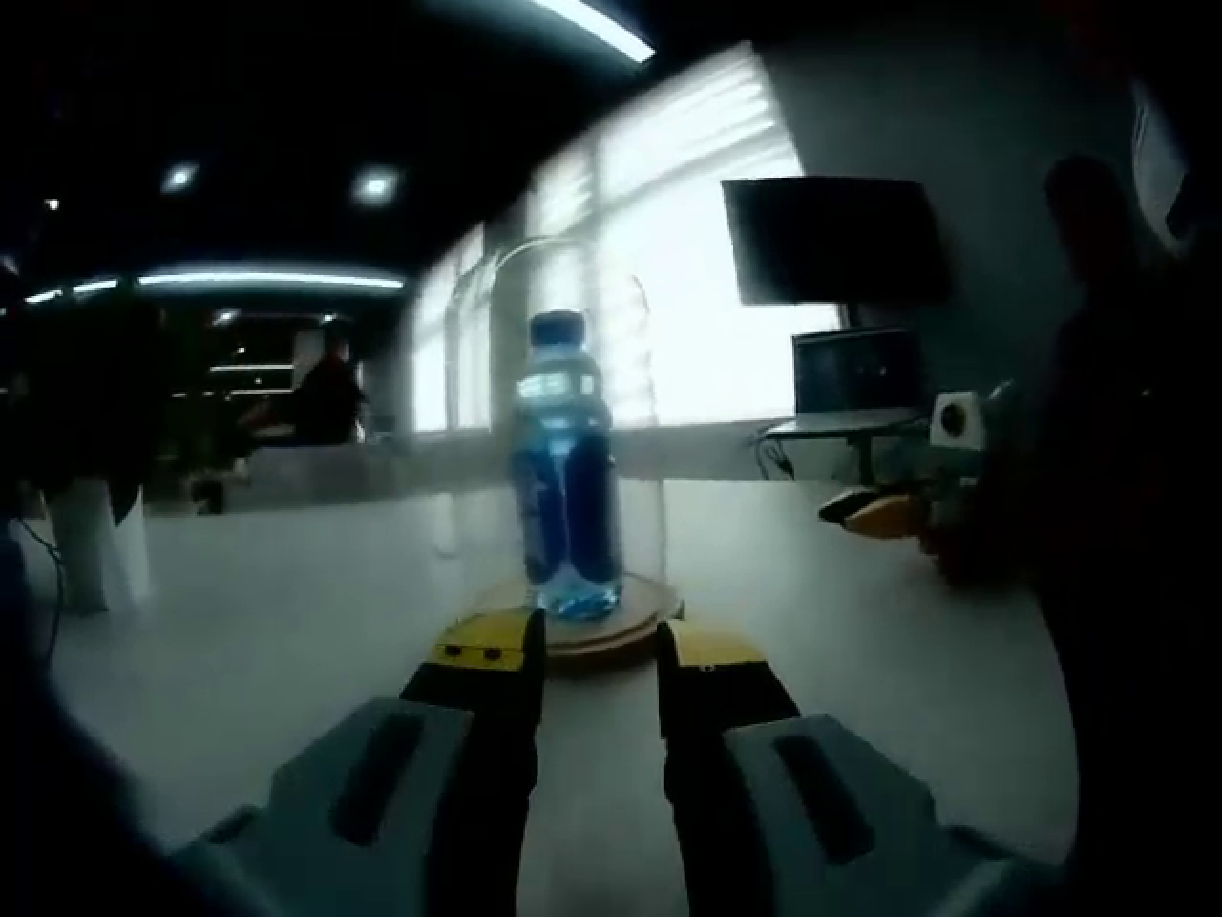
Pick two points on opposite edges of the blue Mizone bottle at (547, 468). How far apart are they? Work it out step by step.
True size ≈ 6.8 cm
Endpoints: (511, 471), (614, 463)
Size in pixels = √((614 - 511)² + (471 - 463)²) = 103 px
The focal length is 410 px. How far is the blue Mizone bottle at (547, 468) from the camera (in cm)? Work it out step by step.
Distance from the camera = focal length × true size / size in pixels = 410 × 6.8 / 103 = 27.1 cm
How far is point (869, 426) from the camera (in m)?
0.67
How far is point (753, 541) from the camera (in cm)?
46.3
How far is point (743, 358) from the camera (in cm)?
147.3
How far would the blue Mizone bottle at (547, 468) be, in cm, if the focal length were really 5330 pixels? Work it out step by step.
Distance from the camera = focal length × true size / size in pixels = 5330 × 6.8 / 103 = 351.9 cm
